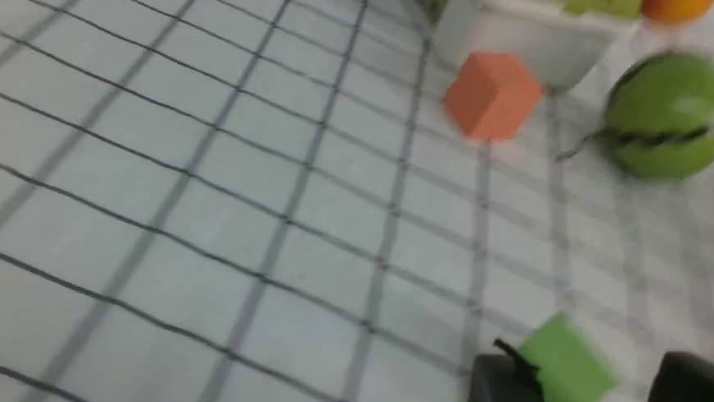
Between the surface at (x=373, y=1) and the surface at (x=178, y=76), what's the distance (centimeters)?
approx. 20.6 centimetres
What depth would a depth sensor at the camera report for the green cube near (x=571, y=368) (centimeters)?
approx. 28.1 centimetres
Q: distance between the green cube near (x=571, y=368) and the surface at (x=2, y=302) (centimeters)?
approx. 20.1 centimetres
